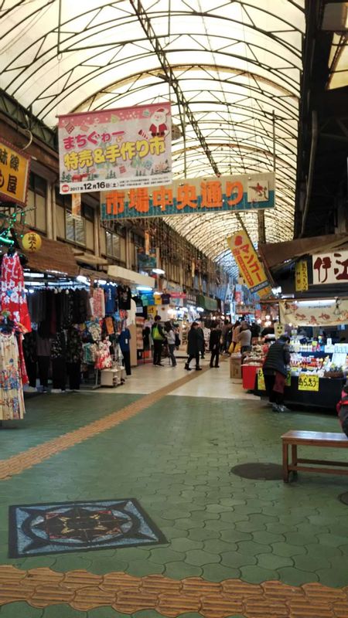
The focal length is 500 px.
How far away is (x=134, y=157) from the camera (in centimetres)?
912

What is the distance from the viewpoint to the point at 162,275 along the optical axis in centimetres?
3083

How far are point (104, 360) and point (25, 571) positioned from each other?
974 centimetres

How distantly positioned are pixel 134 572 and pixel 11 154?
25.6 ft

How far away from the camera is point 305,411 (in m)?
9.94

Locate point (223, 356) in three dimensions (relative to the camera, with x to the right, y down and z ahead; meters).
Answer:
(2.67, 2.58, 27.28)

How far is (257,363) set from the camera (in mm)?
12273

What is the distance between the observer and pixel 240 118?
2100cm

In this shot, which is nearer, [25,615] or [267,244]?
[25,615]

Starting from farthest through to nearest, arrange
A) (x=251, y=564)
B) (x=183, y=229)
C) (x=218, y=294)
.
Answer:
1. (x=218, y=294)
2. (x=183, y=229)
3. (x=251, y=564)

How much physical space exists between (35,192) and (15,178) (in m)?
7.22

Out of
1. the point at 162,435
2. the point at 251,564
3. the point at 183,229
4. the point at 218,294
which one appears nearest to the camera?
the point at 251,564

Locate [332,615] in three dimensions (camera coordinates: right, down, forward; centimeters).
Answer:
(93, 180, 294)

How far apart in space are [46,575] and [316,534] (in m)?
2.14

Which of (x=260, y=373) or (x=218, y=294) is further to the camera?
(x=218, y=294)

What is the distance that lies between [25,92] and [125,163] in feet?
24.1

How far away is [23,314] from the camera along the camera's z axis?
8453 millimetres

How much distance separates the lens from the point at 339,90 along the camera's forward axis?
26.8ft

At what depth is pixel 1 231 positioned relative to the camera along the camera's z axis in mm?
8703

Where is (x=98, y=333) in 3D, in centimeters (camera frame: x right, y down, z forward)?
(-196, 63, 1302)

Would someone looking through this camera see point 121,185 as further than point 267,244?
No

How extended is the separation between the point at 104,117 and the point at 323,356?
6341 millimetres

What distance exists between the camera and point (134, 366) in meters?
20.0
